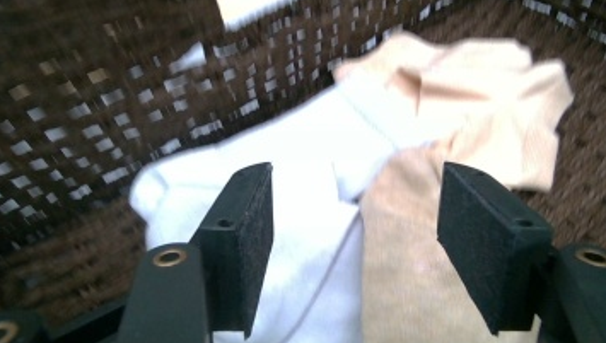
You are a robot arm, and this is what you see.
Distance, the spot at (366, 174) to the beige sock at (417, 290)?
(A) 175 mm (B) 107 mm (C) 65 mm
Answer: (C)
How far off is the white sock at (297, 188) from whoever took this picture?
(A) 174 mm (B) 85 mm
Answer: (A)
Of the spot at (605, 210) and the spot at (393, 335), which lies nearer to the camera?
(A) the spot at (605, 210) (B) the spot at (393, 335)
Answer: (B)
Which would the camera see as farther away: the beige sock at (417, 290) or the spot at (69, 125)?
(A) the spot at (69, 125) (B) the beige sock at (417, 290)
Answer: (A)
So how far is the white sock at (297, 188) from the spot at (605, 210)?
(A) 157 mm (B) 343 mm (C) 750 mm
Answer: (A)
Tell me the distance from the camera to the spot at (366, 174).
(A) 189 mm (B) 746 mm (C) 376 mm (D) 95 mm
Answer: (A)
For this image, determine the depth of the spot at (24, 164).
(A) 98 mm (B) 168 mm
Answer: (B)
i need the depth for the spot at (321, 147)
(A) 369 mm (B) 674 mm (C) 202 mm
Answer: (C)
